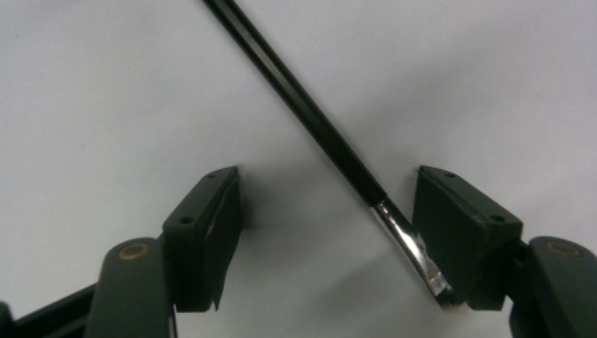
Query: Range to the surface at (x=80, y=100)? Roughly is fine.
Result: 10 cm or so.
Query: What's the as-the-crow-flies distance from the surface at (x=95, y=109) to the surface at (x=479, y=166)? Roughly is fine.
Result: Best guess: 13 cm.
Query: What's the depth of the surface at (x=499, y=200) in this frame? Roughly is fine.
Result: The camera is 11 cm from the surface at (x=499, y=200).
Query: what depth is the surface at (x=95, y=109) at
Roughly is fine.
Result: It's about 10 cm away.
Query: Distance of the surface at (x=479, y=166) from the lens? Roughly is fine.
Result: I'd estimate 10 cm.
Query: Measure the straight-line distance from the surface at (x=209, y=21) to the surface at (x=554, y=131). Roughly is fine.
Result: About 12 cm.
Query: So how far is the surface at (x=499, y=200) from the surface at (x=80, y=100)? Roughly is fine.
Result: The distance is about 15 cm.
